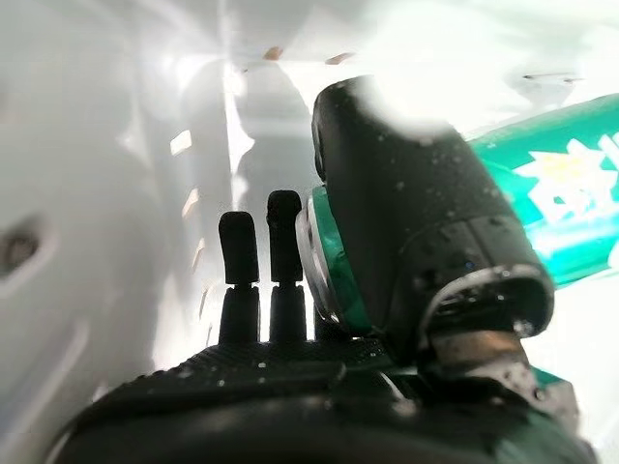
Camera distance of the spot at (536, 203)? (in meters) About 0.081 m.
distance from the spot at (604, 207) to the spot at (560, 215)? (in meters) 0.012 m or so.
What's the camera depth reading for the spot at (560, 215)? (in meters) Looks like 0.080 m.
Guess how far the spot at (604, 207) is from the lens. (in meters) About 0.080 m from the camera.
